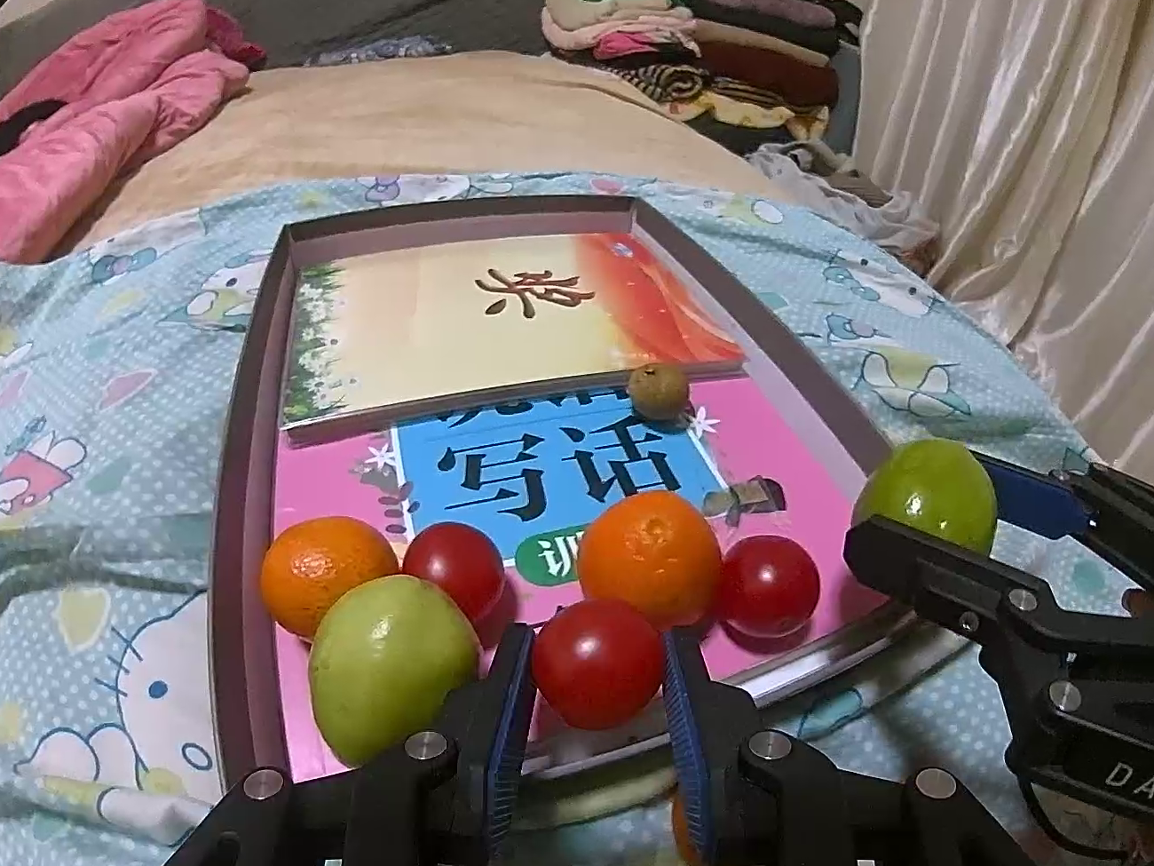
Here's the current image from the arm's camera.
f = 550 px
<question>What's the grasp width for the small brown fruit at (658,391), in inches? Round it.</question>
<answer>1 inch</answer>
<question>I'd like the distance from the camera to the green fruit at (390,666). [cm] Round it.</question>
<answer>10 centimetres</answer>
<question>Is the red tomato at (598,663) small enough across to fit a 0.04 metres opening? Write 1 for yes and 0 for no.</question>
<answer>1</answer>
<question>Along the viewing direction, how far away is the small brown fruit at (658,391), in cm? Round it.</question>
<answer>21 centimetres</answer>
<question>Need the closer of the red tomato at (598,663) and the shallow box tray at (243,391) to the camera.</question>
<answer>the red tomato</answer>
